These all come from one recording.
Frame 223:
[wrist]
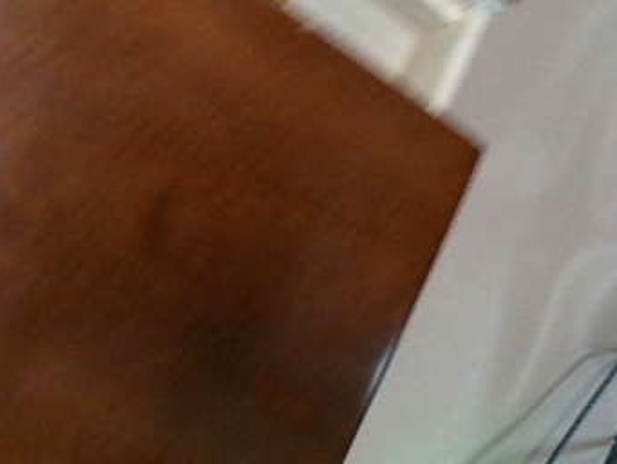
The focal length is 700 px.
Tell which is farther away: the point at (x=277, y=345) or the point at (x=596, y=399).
the point at (x=596, y=399)
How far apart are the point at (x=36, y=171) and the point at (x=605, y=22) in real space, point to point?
around 58.2 cm
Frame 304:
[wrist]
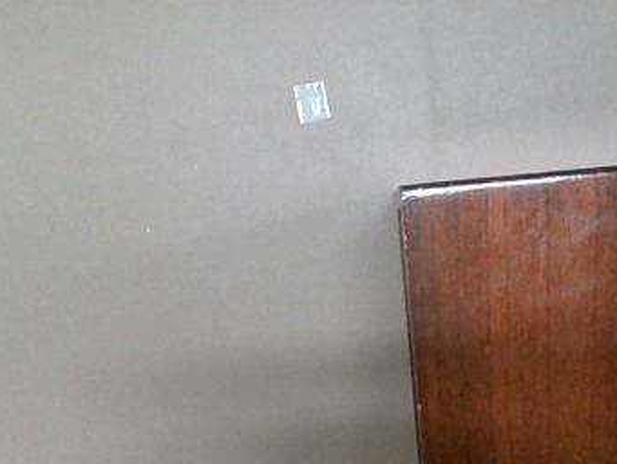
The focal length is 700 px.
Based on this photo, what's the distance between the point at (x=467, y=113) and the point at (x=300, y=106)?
around 13.0 cm
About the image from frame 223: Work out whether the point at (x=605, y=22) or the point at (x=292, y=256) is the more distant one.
the point at (x=605, y=22)
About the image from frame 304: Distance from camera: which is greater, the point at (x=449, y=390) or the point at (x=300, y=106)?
the point at (x=300, y=106)
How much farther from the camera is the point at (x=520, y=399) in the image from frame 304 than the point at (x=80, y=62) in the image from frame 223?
7.3 cm
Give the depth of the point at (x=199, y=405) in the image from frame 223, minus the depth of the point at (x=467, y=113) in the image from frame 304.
-24.1 cm
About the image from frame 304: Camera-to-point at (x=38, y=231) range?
around 58.8 cm
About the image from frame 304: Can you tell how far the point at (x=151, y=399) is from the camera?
around 58.5 cm
